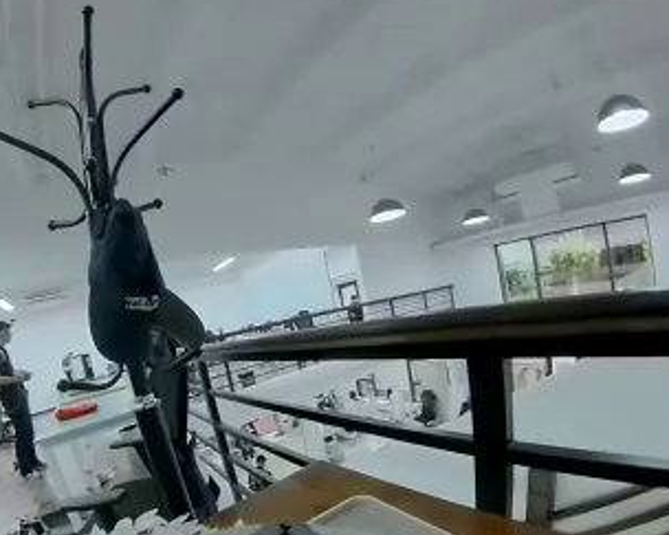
* **foreground pick, the point at x=150, y=315 vs the point at x=188, y=89:** The point at x=150, y=315
* **foreground pick, the point at x=256, y=186 vs the point at x=128, y=274:** The point at x=128, y=274
* **foreground pick, the point at x=174, y=172 vs the point at x=38, y=126:** The point at x=38, y=126
* **3D dist the point at x=188, y=89 to the point at x=104, y=212:** 3.3m
* **measured distance the point at x=174, y=172 to the point at x=256, y=186:** 1.1m
* **depth at the point at x=104, y=212:** 0.5m
* **Euclidean distance the point at x=38, y=126 to the point at x=150, y=315:** 3.5m
